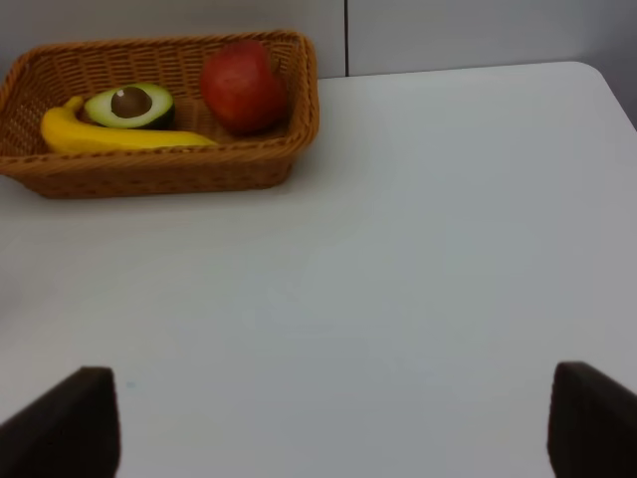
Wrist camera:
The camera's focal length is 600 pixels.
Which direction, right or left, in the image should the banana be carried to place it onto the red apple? Right.
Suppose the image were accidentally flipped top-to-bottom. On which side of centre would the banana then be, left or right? Left.
